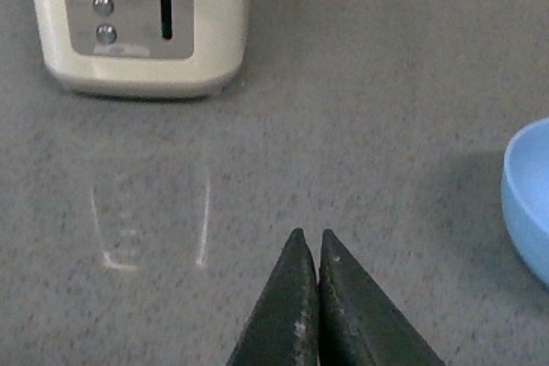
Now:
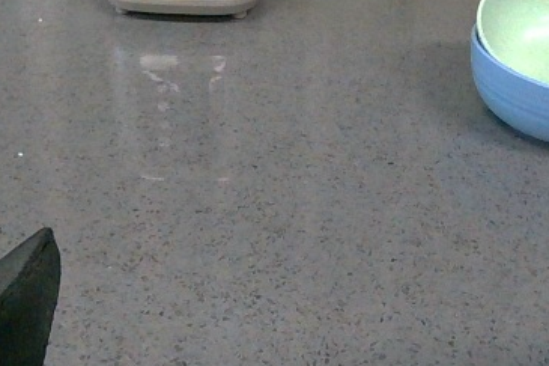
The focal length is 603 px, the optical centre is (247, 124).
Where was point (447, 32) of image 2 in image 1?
[465, 114]
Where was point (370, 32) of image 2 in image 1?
[372, 114]
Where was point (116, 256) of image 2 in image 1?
out of view
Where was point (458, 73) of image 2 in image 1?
[481, 184]
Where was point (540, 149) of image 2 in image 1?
out of view
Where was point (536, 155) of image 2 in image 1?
out of view
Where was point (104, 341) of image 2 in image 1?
out of view
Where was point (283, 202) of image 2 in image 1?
out of view
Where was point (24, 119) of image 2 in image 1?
out of view
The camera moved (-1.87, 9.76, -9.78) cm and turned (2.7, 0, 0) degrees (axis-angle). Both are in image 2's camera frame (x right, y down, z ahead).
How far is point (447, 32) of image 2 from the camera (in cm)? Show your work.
Match in image 1: (465, 114)
Lens distortion: small
Without the rotation = (465, 114) rotated by (-2.7, 0, 0) degrees = (465, 142)
Parallax in y = 142 - 32 = 110 px
Pixels from centre = 142 - 124 = 18 px
Depth = (focal length * move down - pixels from centre * move ahead) / parallax = (603 * 9.76 - 18 * (-9.78)) / 110 = (5885.28 - (-176.04)) / 110 = 6061.32 / 110 = 55.1 cm
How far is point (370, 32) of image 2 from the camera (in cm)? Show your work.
Match in image 1: (372, 114)
Lens distortion: small
Without the rotation = (372, 114) rotated by (-2.7, 0, 0) degrees = (372, 142)
Parallax in y = 142 - 32 = 110 px
Pixels from centre = 142 - 124 = 18 px
Depth = (focal length * move down - pixels from centre * move ahead) / parallax = (603 * 9.76 - 18 * (-9.78)) / 110 = (5885.28 - (-176.04)) / 110 = 6061.32 / 110 = 55.1 cm
